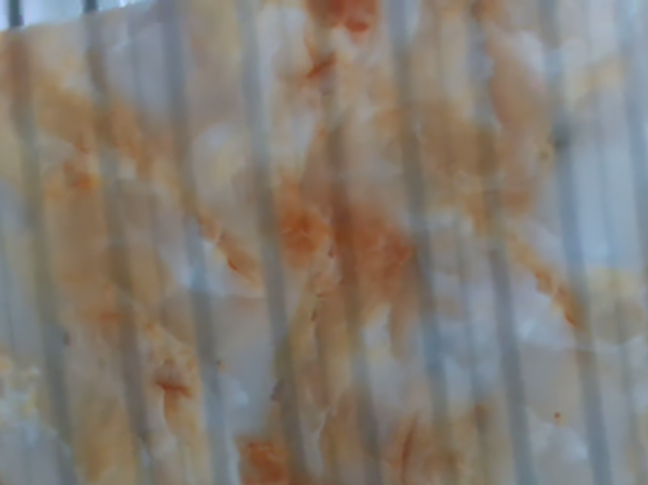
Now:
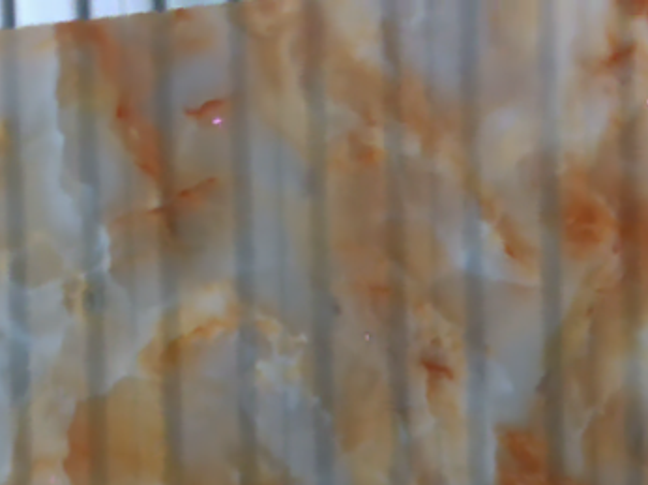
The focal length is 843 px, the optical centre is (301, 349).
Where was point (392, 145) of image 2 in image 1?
[107, 171]
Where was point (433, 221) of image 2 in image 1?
[153, 244]
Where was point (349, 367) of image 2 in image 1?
[85, 396]
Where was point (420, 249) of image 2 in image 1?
[144, 272]
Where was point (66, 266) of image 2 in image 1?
out of view
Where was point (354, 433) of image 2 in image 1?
[97, 461]
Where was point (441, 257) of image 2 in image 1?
[165, 278]
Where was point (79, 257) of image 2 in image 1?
out of view
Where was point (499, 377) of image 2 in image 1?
[234, 389]
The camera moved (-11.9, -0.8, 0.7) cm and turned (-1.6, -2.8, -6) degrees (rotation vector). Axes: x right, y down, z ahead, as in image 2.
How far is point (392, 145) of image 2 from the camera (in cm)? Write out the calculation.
Same point in image 1: (107, 171)
Lens distortion: small
Corrected for the turn = (107, 171) rotated by (1.6, 2.8, 6) degrees = (169, 131)
Disparity in x = 169 - 392 = -223 px
Pixels from centre = 169 - 301 = -132 px
Depth = (focal length * move right - pixels from centre * move ahead) / disparity = (843 * (-11.9) - (-132) * 0.7) / (-223) = (-10031.7 - (-92.4)) / (-223) = -9939.3 / (-223) = 44.6 cm
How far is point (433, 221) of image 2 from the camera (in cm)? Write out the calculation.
Same point in image 1: (153, 244)
Lens distortion: small
Corrected for the turn = (153, 244) rotated by (1.6, 2.8, 6) degrees = (207, 208)
Disparity in x = 207 - 433 = -226 px
Pixels from centre = 207 - 301 = -94 px
Depth = (focal length * move right - pixels from centre * move ahead) / disparity = (843 * (-11.9) - (-94) * 0.7) / (-226) = (-10031.7 - (-65.8)) / (-226) = -9965.9 / (-226) = 44.1 cm
